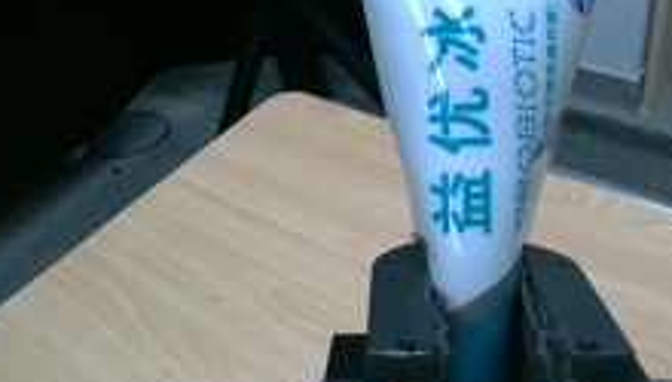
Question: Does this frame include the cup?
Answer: No

